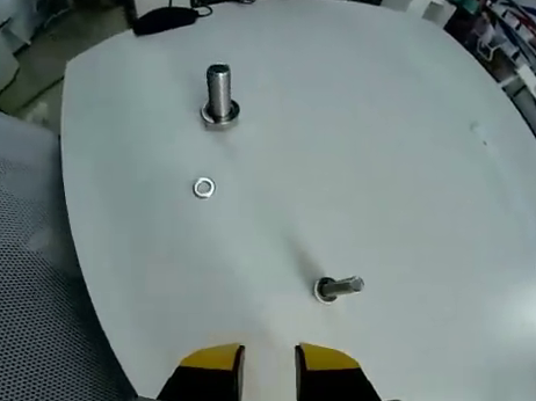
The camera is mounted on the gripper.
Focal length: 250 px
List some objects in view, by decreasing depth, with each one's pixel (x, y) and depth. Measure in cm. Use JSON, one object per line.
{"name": "small metal nut", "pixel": [203, 188], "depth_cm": 19.9}
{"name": "silver metal bolt", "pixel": [221, 111], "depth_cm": 19.6}
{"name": "silver metal bolt", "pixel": [326, 290], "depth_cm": 16.7}

